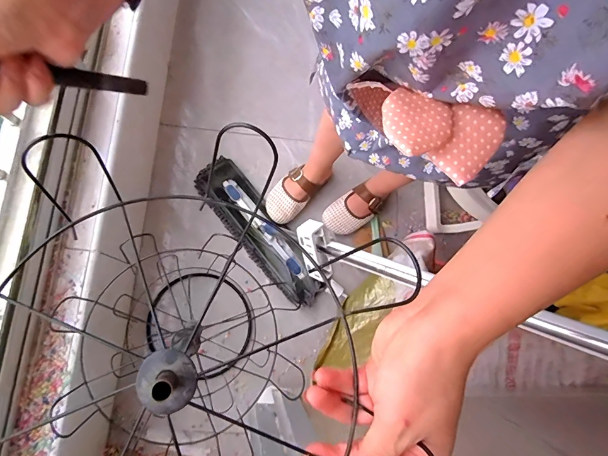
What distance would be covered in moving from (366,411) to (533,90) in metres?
0.23

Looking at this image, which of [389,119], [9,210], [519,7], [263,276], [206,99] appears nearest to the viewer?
[519,7]

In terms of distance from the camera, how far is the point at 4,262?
2.031ft

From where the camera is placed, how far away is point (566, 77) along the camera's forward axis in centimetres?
21.0

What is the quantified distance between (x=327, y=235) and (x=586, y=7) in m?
0.62

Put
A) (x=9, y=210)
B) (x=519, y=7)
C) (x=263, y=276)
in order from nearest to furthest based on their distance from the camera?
(x=519, y=7) < (x=9, y=210) < (x=263, y=276)

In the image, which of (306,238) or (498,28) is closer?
(498,28)

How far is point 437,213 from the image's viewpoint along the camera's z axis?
1.05m

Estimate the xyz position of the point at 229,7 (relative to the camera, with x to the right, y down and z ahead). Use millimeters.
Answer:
(-229, -673, 1071)

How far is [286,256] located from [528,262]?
2.504 ft

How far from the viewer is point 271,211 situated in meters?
0.96

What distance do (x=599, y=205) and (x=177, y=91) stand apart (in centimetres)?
103.8

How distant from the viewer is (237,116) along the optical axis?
1038mm

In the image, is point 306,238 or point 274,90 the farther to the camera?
point 274,90

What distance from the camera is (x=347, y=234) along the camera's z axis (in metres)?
1.02

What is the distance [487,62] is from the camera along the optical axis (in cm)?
24.5

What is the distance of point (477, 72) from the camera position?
257 millimetres

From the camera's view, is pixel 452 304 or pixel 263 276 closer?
pixel 452 304

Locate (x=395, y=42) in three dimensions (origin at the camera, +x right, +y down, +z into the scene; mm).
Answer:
(59, -121, 239)

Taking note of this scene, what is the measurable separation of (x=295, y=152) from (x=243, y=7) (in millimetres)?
496

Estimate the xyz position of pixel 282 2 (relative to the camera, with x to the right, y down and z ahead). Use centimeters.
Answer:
(-7.0, -70.6, 111.6)

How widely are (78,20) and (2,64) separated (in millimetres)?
55

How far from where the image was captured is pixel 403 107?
298mm
